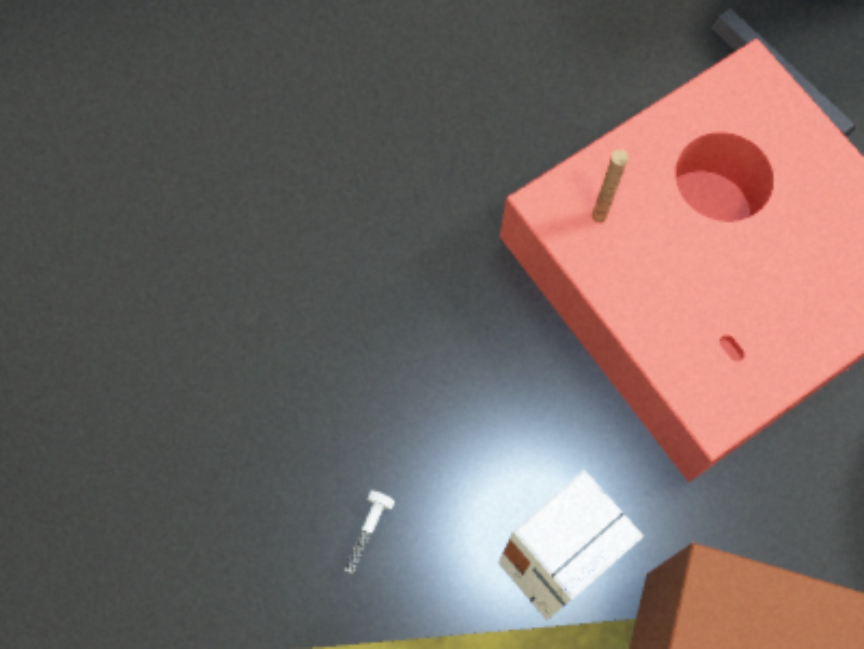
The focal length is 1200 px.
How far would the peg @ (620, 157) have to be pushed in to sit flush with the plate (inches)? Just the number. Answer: 1.4
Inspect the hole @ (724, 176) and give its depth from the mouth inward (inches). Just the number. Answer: 1.0
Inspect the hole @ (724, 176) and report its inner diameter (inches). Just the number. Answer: 1.1
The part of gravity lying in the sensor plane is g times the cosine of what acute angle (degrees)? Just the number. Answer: 71
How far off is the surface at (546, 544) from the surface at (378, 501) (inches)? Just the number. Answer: 2.6
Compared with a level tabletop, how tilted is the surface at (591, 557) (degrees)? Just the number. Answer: 1
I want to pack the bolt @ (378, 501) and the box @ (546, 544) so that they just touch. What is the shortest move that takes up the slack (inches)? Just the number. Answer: 1.3
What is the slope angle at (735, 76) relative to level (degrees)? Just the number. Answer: 0
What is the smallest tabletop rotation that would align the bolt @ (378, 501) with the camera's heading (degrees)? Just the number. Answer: 22
